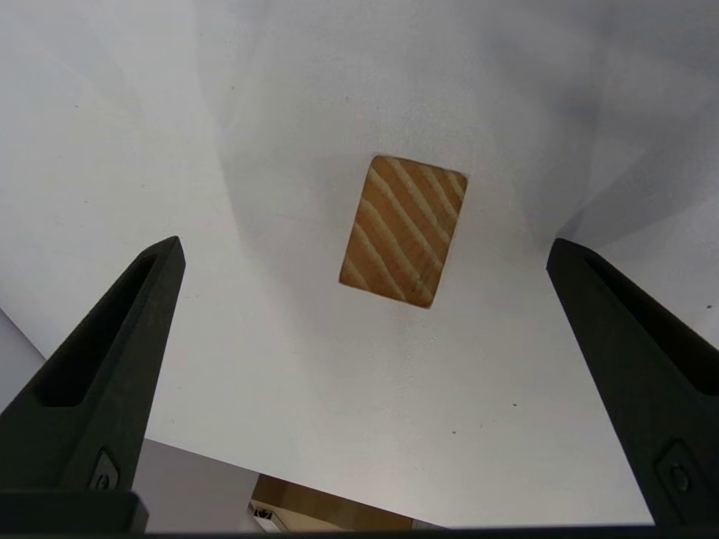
I'd like the distance from the camera to the triangular building block near (404,230). Roughly is fine. Say it as you would aloud.
twelve centimetres
Measure how far the triangular building block near (404,230) and the surface at (154,489) are from each other. Roughly is fine. Say it as you would aloud.
forty-five centimetres
What depth does the camera see the surface at (533,89) at? Roughly is fine. Say it as you would aloud.
ten centimetres
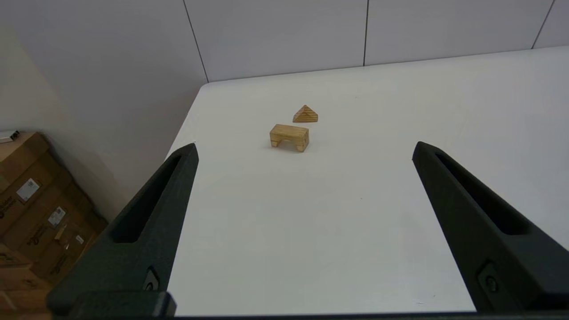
I'd like the distance from the camera to the arched block near (289,137). Roughly is fine. Say it as you would aloud.
forty-eight centimetres
Measure how far the small triangular block near (305,114) and the arched block near (289,137) are from each other. Roughly is fine. Say it as you would aloud.
nine centimetres
What depth does the camera see the surface at (526,47) at? Roughly is fine. Say it as you would aloud.
sixty-eight centimetres
